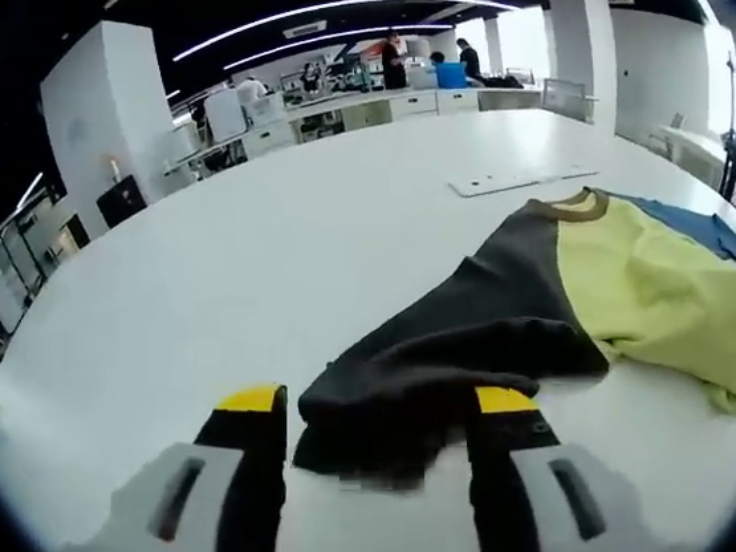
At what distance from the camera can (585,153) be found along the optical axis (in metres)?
0.412

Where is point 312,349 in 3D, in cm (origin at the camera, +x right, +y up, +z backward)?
(-4.0, -5.3, -19.3)

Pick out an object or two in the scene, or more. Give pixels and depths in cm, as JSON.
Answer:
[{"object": "white bench", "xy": [268, 251], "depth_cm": 31.2}, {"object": "garment", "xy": [560, 304], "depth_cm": 16.7}]

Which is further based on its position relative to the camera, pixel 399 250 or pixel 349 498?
pixel 399 250

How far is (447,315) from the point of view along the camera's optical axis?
0.591 feet

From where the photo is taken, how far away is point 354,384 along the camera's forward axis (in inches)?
5.61

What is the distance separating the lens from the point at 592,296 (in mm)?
164

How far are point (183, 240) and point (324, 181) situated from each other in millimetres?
273

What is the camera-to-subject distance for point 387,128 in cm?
74.1

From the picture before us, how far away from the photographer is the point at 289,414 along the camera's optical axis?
0.155 metres

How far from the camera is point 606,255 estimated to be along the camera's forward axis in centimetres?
19.0

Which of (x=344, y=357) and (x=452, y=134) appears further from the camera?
(x=452, y=134)

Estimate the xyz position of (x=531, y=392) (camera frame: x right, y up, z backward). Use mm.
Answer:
(92, -66, -130)

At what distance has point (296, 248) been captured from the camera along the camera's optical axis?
0.304m

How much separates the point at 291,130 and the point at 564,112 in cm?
246.9

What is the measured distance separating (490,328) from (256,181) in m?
0.577

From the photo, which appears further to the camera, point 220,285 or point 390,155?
point 390,155

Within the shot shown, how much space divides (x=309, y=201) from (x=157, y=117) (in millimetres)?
2638
